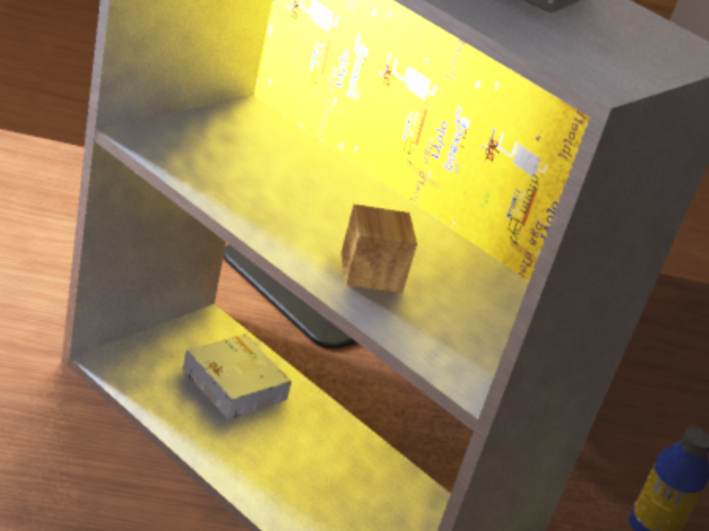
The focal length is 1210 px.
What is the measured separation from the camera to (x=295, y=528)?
3.716ft

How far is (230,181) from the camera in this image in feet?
3.62

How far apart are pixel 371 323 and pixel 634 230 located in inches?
8.72

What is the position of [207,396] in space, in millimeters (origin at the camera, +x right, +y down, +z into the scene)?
(-152, 136, 1262)

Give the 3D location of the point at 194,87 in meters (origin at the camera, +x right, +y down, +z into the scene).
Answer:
(-0.153, -0.170, 1.191)

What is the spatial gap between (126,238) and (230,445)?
0.23 meters

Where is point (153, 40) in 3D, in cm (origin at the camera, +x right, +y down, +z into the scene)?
(-18.0, -20.2, 112.1)

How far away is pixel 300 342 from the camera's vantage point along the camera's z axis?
4.582ft

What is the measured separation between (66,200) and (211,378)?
40.4cm

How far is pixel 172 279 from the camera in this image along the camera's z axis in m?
1.32

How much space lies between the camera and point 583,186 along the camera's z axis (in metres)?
0.78

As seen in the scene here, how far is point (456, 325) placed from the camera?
0.99 meters

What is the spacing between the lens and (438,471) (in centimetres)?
126.1

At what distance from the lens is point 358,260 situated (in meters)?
0.99

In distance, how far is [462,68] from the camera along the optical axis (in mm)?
1244
